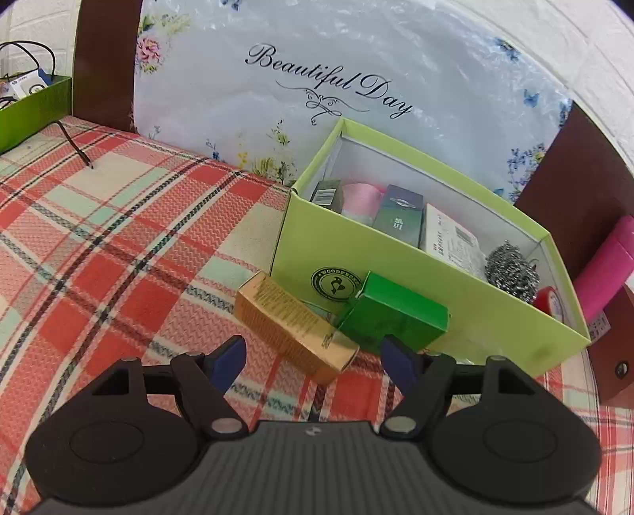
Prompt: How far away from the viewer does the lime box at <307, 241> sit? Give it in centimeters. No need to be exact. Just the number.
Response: 18

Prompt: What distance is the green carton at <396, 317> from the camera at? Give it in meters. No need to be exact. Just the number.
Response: 0.17

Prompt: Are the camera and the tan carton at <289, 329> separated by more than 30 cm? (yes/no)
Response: no

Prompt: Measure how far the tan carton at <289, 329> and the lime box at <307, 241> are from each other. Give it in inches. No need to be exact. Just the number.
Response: 2

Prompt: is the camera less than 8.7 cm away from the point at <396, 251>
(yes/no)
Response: no

